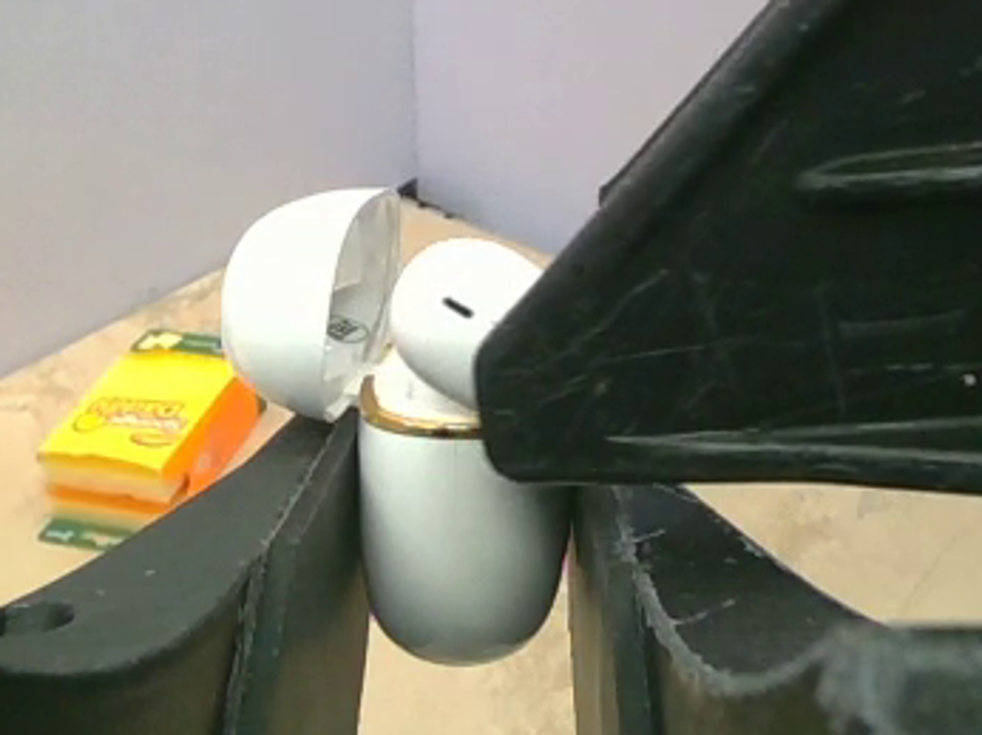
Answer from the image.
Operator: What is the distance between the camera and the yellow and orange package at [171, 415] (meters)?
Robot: Maybe 0.582 meters.
